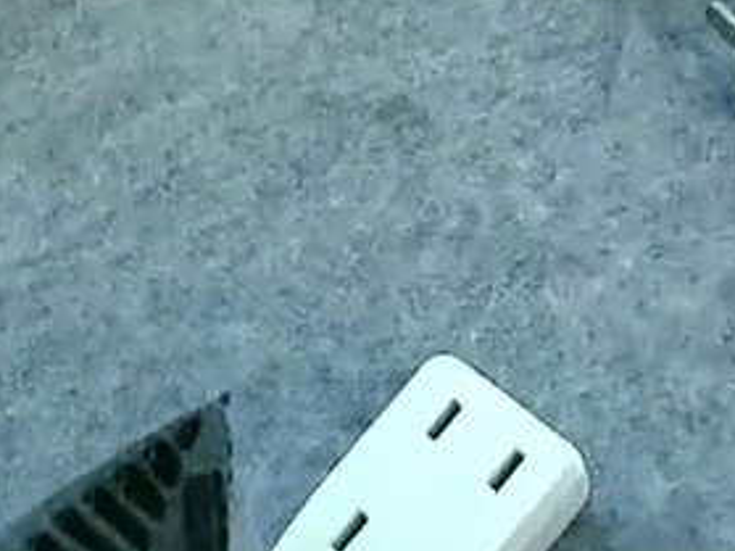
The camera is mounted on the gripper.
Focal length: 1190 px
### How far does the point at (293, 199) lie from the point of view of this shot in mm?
213 millimetres

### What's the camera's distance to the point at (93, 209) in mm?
220 millimetres

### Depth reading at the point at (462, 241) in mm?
204 millimetres

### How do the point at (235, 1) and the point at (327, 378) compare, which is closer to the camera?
the point at (327, 378)

